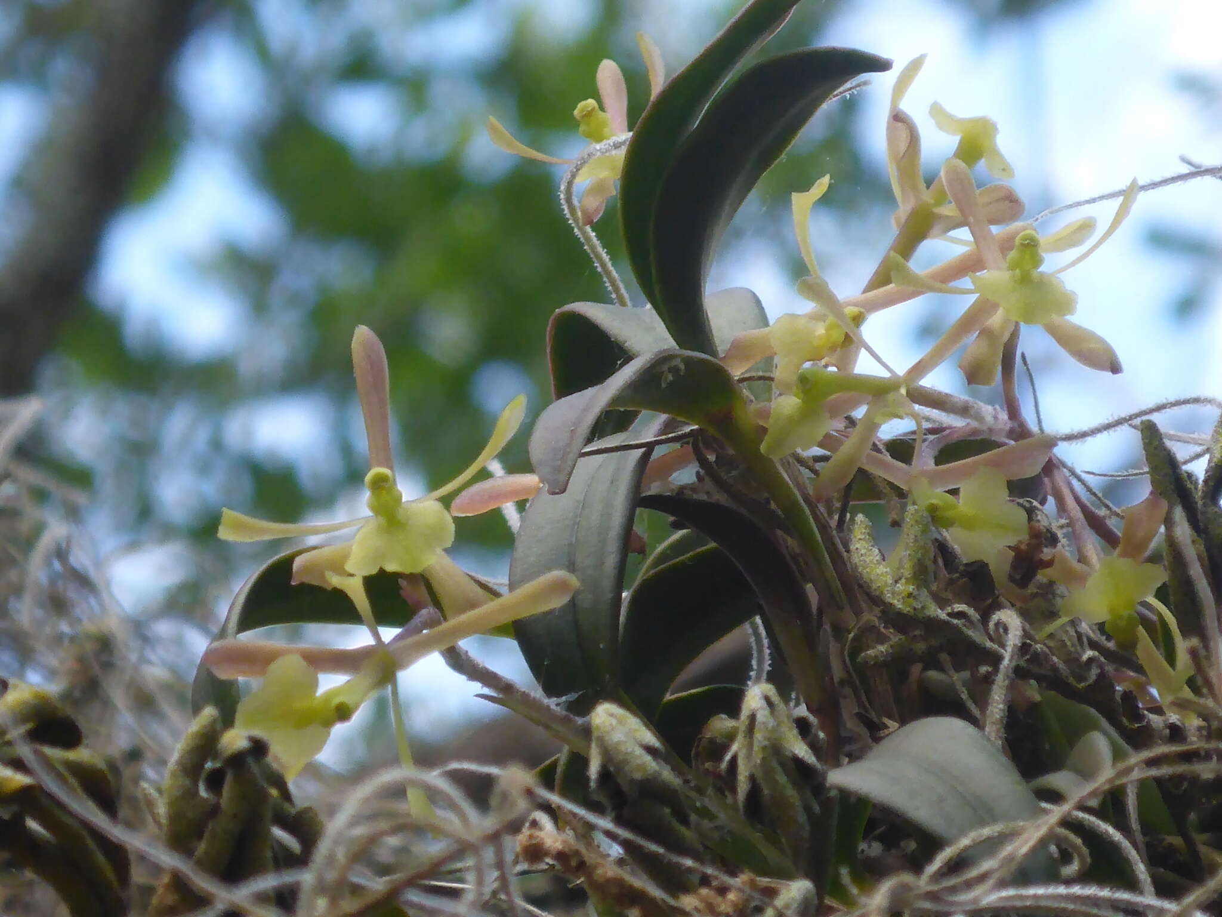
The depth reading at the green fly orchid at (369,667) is 128 mm.
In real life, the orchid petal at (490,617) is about 15 mm long.
